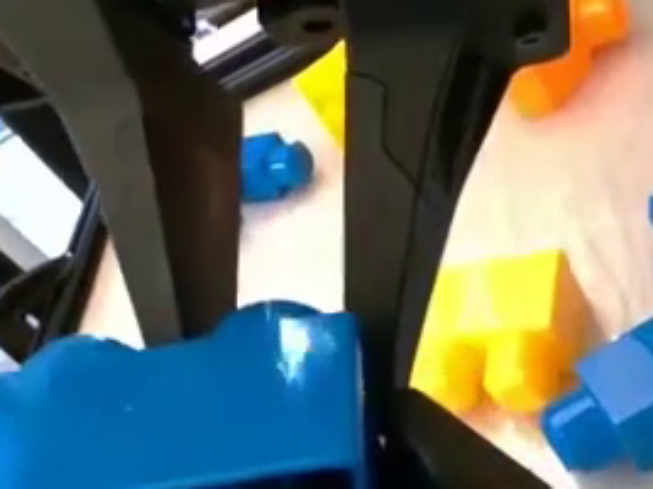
Could you estimate how far the yellow brick located at <490, 321> is from the camera, in centimeters? Just the number.
30.7
Check whether the distance from the camera to the point at <30, 460> exceeds 19 centimeters. (yes/no)
no
How far is it from the yellow brick located at <490, 321> over to the point at <553, 84>, in centimeters? Just the number.
16.7
Depth check: is the point at <240, 25> in front of the point at <187, 91> from the camera's point of view? (yes/no)
no
Is the point at <607, 206> located more distant from the camera compared to the point at <553, 84>? (yes/no)
no
